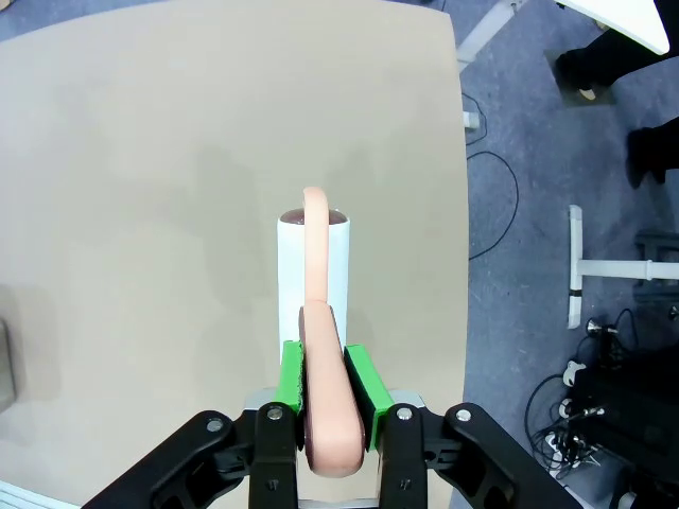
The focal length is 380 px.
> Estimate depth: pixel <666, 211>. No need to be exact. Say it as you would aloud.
one hundred forty-four centimetres
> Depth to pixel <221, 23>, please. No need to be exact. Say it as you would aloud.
thirty-five centimetres
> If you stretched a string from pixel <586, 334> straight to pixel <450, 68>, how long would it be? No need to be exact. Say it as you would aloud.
one hundred forty-two centimetres
